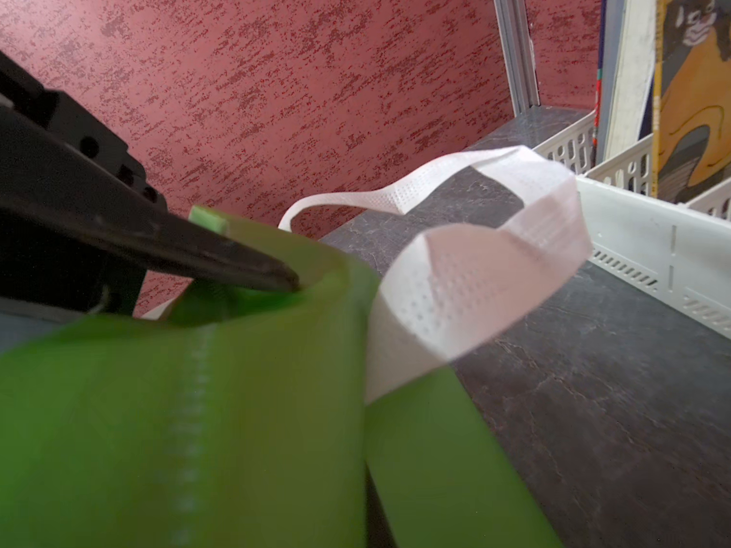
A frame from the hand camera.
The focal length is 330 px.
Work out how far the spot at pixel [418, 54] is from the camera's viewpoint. about 61.8 centimetres
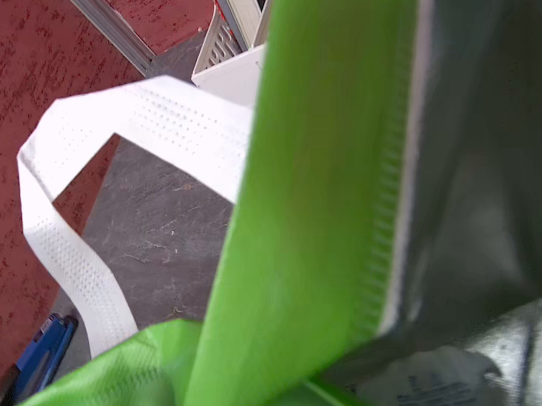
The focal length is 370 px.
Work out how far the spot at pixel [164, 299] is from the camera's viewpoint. about 40.7 centimetres
